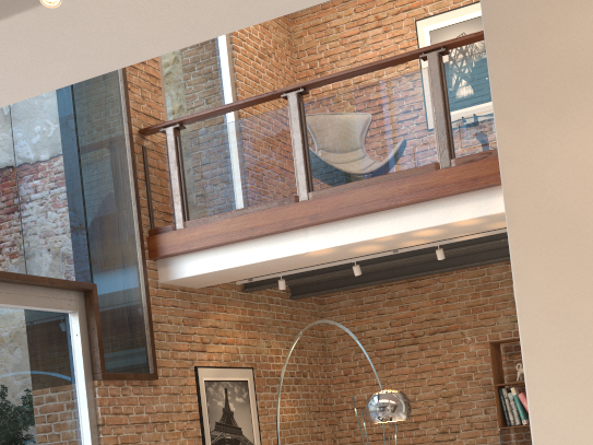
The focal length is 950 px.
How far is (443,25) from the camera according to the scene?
10.3m

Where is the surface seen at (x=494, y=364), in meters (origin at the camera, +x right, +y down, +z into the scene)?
(1.93, 1.36, 9.12)

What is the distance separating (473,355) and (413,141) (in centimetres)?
330

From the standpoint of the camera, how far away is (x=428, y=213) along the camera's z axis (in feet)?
22.9

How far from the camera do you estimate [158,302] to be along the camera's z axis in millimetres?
8010

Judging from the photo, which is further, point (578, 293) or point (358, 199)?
point (358, 199)

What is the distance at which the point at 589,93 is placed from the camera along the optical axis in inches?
102

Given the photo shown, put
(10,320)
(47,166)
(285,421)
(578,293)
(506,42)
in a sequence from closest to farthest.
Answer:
(578,293) → (506,42) → (10,320) → (47,166) → (285,421)

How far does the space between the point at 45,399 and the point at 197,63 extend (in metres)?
3.94

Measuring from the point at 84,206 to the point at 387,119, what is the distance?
7.72 ft

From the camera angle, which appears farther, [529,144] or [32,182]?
[32,182]

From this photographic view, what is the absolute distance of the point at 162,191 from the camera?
815cm

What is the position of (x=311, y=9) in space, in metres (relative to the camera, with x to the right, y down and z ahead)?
(0.19, -2.31, 11.15)

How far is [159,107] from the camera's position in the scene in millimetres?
8652

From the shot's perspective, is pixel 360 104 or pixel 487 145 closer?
pixel 487 145

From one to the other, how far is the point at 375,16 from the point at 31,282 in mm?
5449

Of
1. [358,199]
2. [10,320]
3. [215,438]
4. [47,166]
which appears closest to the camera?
[10,320]

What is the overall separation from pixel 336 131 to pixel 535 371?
16.4 feet

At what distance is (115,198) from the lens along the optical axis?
780 centimetres

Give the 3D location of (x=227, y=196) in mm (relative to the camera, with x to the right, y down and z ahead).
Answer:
(-541, -194, 7827)

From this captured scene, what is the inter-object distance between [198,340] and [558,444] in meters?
6.11

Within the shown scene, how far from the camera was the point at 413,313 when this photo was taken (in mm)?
10006

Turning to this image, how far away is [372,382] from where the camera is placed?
33.2 feet
